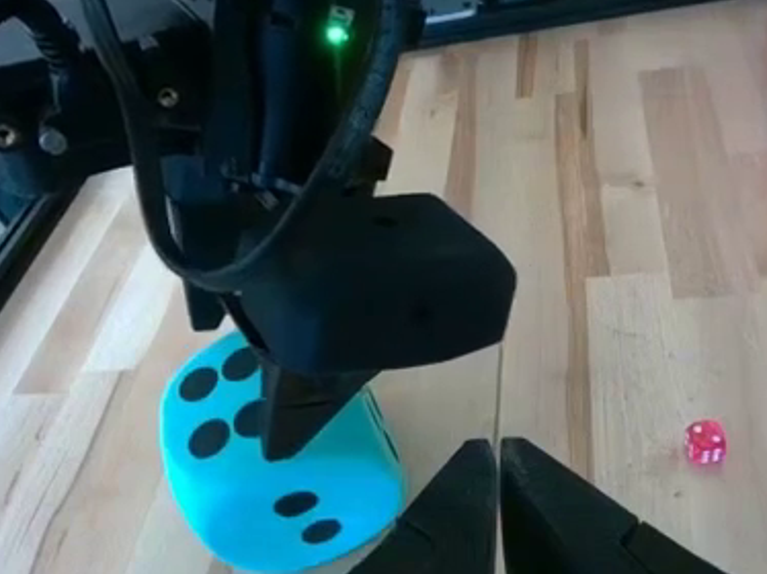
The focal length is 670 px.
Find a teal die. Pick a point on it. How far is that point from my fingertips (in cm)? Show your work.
Where the fingertips would meet: at (497, 462), depth ≈ 11.0 cm
Teal die: at (277, 472), depth ≈ 24.5 cm
Ahead = object depth − fingertip depth = 24.5 − 11.0 = 13.5 cm
Right of the fingertips ≈ -6.8 cm
Down from the fingertips ≈ 2.7 cm
Total distance = √(ahead² + right² + down²) = √(13.5² + (-6.8)² + 2.7²) = 15.4 cm
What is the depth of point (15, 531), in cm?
34.4
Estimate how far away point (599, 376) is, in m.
0.32
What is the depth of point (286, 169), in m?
0.16
